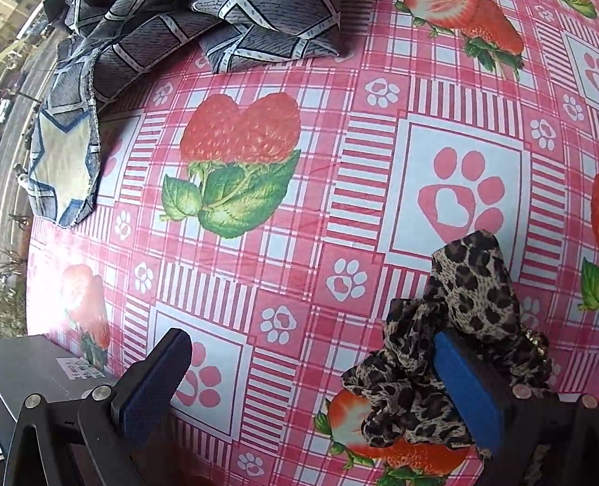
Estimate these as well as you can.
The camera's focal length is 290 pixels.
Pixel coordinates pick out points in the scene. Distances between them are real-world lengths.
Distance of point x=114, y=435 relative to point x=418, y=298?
Approx. 0.124 meters
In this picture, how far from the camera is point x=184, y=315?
Approx. 0.150 meters
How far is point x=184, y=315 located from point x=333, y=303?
Approx. 0.085 meters
